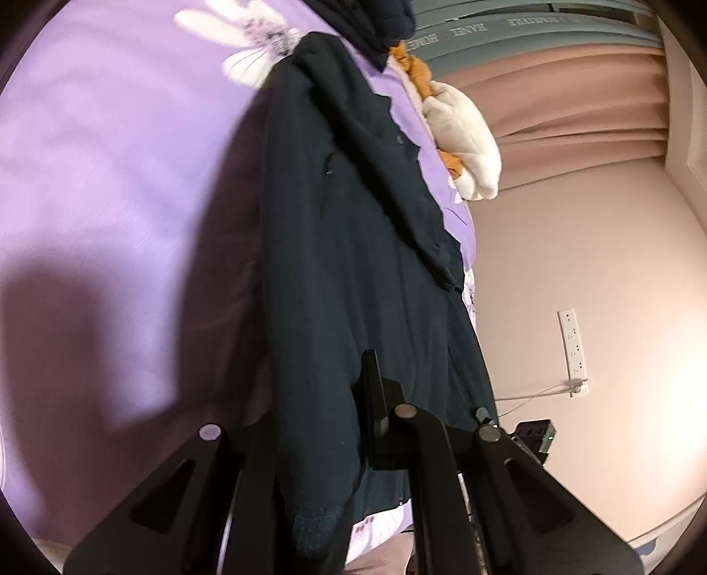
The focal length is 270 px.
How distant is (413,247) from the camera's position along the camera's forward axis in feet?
1.253

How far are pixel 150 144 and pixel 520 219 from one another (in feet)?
5.577

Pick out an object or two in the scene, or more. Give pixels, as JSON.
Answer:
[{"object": "purple bedspread", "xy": [111, 155]}, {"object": "dark garment", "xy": [345, 248]}]

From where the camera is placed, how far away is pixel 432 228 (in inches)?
17.32

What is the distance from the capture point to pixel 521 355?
1.039 meters

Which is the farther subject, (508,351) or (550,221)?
(550,221)

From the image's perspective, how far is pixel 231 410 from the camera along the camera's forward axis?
108 mm

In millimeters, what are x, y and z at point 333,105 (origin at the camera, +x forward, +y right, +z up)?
(240, -23, 194)

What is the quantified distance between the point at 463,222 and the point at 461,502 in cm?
94.8

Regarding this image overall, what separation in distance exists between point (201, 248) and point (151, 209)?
0.032 m

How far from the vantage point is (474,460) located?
0.062 m

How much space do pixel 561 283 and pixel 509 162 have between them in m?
0.786

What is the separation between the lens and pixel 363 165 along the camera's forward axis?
0.943 feet

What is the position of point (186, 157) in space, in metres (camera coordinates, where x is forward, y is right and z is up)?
(0.113, -0.091, 0.071)

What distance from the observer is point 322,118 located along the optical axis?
0.246 metres

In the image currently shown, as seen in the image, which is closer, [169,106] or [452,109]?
[169,106]

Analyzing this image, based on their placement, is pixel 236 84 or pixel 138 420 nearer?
pixel 138 420

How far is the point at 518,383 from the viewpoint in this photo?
98.9 centimetres
